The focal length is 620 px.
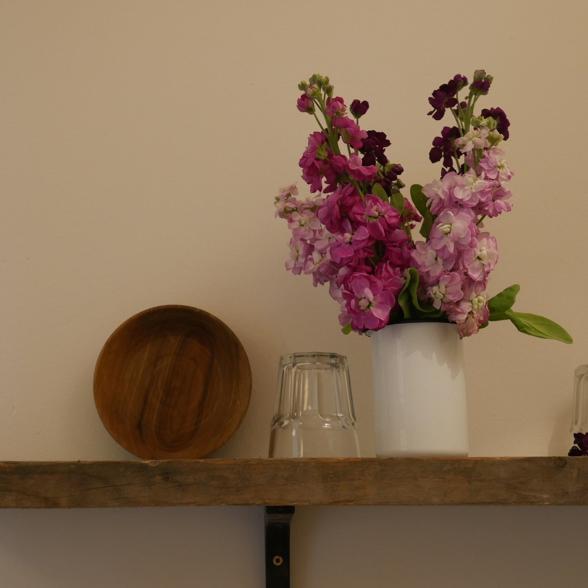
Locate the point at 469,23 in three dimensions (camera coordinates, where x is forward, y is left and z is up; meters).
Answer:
(1.03, -0.29, 0.45)

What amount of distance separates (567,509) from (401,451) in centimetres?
33

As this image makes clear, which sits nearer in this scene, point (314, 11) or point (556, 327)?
point (556, 327)

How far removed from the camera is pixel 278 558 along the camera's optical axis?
0.83 metres

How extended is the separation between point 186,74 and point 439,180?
490 mm

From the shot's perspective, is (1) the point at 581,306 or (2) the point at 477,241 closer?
(2) the point at 477,241

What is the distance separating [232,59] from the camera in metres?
1.00

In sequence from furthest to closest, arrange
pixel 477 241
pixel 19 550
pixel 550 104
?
pixel 550 104
pixel 19 550
pixel 477 241

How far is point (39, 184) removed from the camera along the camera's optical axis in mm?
952

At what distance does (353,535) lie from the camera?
2.81 feet

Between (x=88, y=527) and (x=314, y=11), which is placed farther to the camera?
(x=314, y=11)

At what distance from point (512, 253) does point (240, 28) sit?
0.56 m

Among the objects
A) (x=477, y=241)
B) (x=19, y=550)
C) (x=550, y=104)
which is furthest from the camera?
(x=550, y=104)

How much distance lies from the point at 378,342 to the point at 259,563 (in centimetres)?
35

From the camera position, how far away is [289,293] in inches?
36.9

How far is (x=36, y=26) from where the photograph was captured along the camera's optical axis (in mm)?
997

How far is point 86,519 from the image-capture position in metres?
0.85

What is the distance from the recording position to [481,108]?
99 cm

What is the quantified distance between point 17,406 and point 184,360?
25cm

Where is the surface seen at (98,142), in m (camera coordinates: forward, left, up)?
(0.97, 0.30, 0.24)

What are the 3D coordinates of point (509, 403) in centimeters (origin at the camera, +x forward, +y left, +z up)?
(91, -32, -16)

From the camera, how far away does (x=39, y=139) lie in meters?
0.97

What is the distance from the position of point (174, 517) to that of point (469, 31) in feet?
2.90
